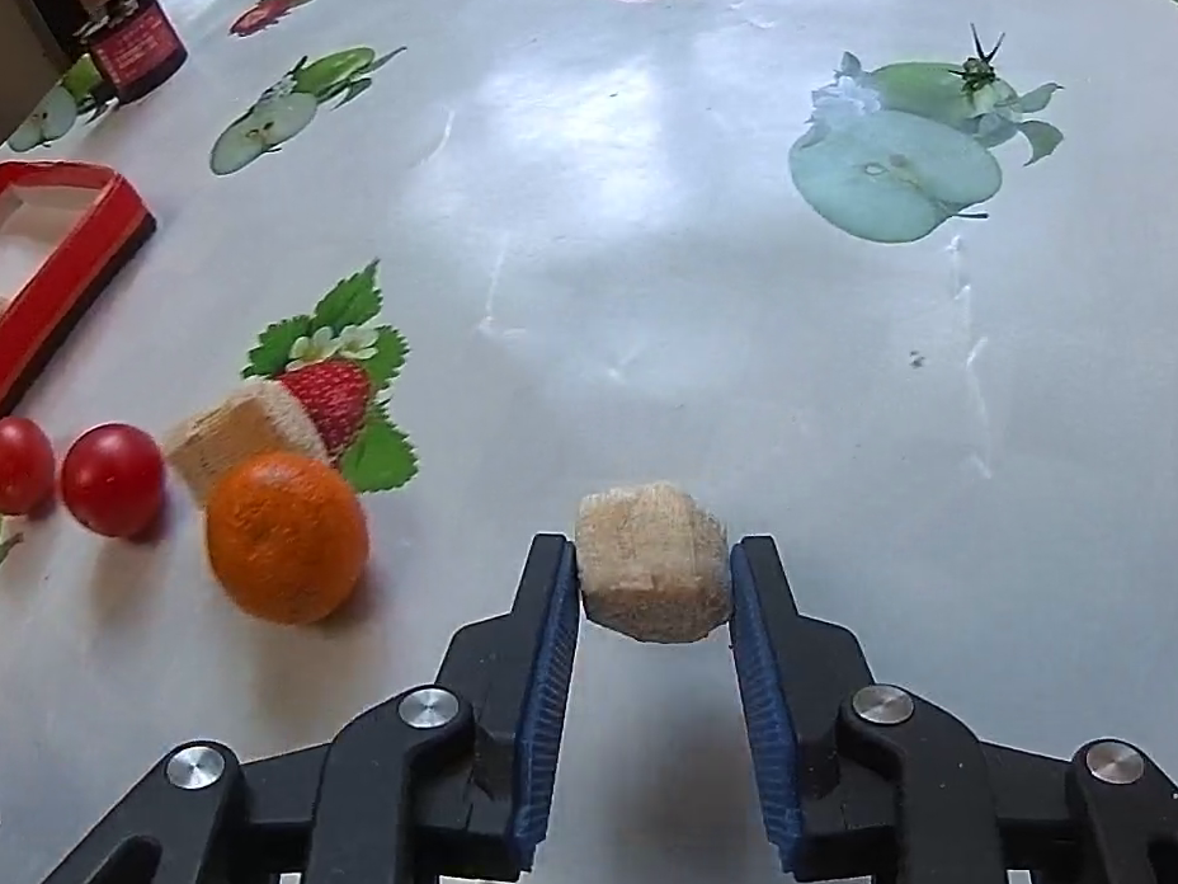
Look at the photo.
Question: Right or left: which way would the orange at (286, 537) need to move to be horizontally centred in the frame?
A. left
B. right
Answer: B. right

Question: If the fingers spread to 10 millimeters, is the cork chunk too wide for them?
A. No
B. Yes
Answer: B. Yes

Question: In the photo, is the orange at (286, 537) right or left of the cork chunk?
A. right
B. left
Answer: B. left

